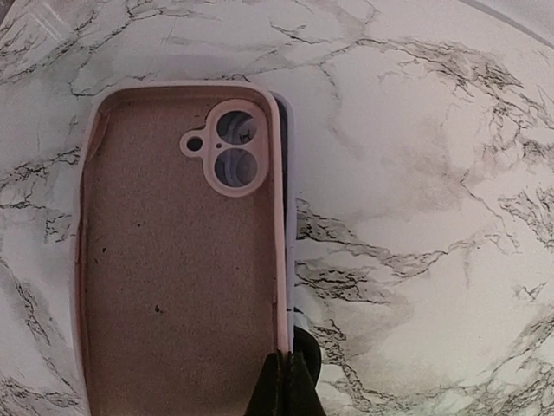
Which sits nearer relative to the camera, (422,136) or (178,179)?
(178,179)

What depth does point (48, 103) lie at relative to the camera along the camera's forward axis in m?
0.134

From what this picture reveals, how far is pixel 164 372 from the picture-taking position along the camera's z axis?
0.095 m

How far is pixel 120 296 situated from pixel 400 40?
0.200m

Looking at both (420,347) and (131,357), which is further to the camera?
(420,347)

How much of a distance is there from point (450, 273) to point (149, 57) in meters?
0.206

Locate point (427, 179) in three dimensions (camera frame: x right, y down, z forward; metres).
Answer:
(0.076, -0.018, 0.140)

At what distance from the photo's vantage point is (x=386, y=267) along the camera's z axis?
0.135m

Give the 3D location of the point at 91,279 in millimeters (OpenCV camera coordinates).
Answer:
(-77, 27, 99)

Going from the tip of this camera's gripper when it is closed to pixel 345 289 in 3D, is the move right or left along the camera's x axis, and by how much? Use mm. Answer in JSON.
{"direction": "right", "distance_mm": 29}

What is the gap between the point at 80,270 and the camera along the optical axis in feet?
0.326

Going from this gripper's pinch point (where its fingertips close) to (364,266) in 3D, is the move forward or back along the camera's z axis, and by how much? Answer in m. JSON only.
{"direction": "forward", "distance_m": 0.042}

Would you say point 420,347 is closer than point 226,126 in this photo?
No

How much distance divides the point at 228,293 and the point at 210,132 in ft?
0.204

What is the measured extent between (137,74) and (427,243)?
18.2 cm

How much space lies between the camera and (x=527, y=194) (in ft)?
0.473

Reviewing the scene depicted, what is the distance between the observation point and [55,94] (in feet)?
0.441

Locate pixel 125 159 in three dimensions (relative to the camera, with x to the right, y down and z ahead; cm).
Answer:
(-6.4, -2.2, 10.6)

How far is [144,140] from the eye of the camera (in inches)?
4.24

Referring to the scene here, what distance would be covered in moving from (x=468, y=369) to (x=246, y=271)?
0.146 meters

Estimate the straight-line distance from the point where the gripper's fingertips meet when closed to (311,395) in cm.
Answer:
2.9

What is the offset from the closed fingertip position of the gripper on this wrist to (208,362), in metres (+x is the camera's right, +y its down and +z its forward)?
(-0.029, 0.002, 0.004)

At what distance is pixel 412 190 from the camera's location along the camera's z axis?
0.458ft

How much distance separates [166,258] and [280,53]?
11.9cm

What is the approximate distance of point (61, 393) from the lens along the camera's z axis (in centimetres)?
11.9
